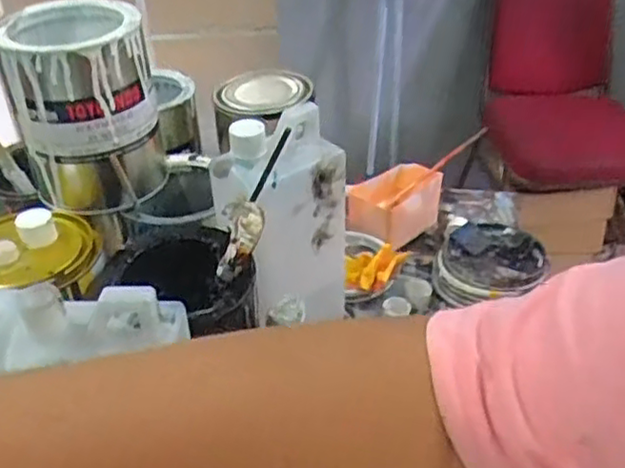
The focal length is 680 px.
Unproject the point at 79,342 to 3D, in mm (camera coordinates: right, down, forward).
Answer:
(-133, 62, 389)

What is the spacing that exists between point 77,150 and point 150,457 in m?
0.366

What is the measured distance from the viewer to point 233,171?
19.63 inches

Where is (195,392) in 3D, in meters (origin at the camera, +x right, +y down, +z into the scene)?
(-0.037, 0.051, 0.218)

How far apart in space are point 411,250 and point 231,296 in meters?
0.317

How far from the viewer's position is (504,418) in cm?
25.3

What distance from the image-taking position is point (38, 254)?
0.508 meters

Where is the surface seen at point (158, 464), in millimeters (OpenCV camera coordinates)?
(-46, 68, 202)

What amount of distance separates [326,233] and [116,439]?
37.8cm

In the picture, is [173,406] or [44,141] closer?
[173,406]

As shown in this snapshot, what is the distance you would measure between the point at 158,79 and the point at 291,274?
324 mm

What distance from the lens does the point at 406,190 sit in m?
0.794

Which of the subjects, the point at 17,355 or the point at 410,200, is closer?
the point at 17,355

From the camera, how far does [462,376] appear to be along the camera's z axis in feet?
0.869

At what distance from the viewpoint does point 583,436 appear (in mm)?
244

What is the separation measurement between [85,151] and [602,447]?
41.5cm

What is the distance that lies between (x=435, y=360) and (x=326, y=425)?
0.188ft

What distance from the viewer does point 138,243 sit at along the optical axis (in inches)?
20.55

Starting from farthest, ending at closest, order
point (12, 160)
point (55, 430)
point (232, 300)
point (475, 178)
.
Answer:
point (475, 178) → point (12, 160) → point (232, 300) → point (55, 430)

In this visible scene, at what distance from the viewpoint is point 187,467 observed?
0.681 feet

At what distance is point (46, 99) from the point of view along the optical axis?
0.487 m

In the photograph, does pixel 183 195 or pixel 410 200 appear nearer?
pixel 183 195

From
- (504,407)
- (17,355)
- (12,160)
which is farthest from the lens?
(12,160)
